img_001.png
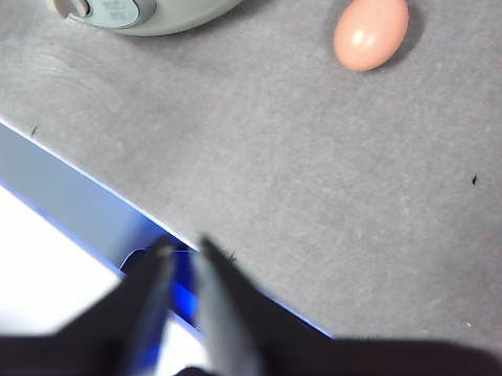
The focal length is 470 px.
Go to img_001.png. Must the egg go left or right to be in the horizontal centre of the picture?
left
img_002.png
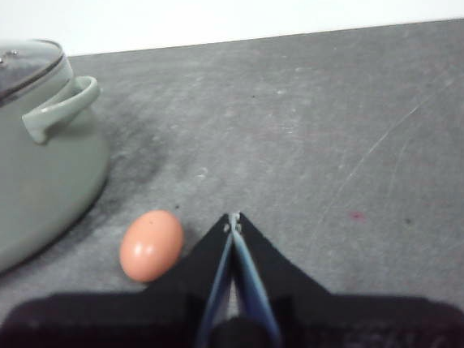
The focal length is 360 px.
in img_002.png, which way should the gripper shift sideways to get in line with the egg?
left
